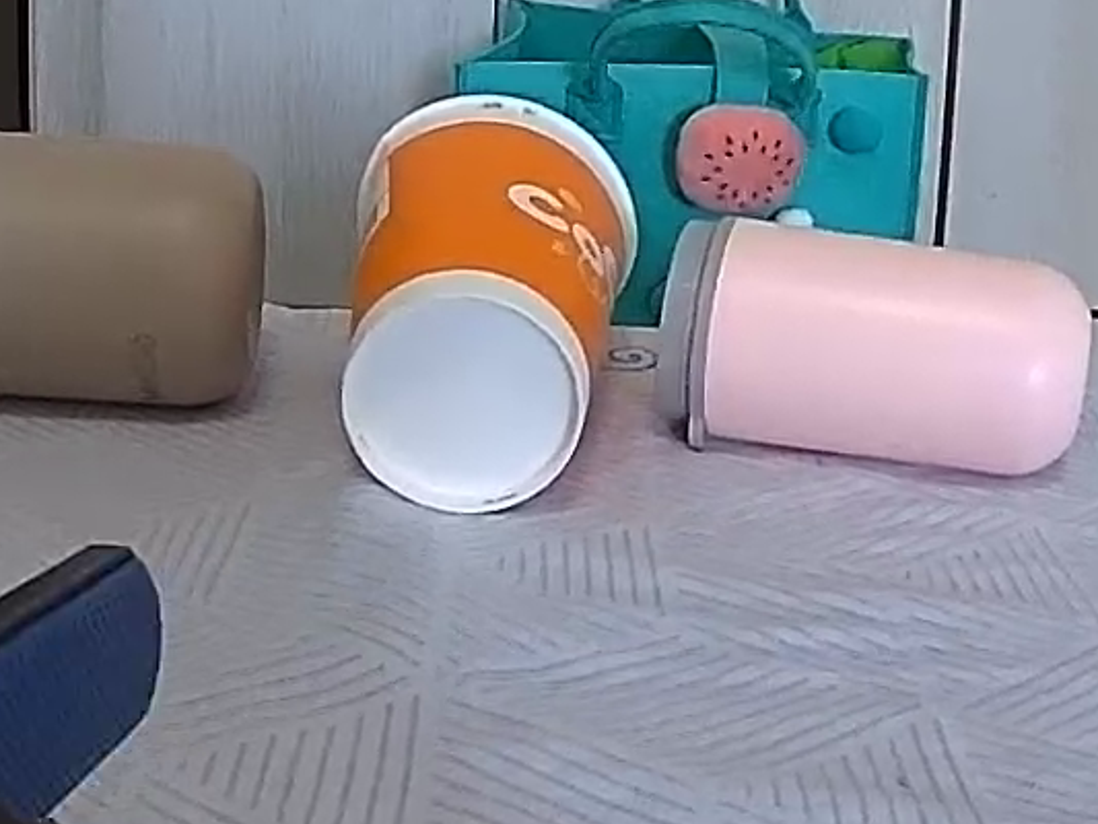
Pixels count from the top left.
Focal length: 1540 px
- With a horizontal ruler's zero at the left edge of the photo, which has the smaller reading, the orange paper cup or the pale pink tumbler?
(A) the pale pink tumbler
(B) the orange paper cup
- (B) the orange paper cup
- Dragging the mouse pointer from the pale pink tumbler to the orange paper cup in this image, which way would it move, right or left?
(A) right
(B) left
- (B) left
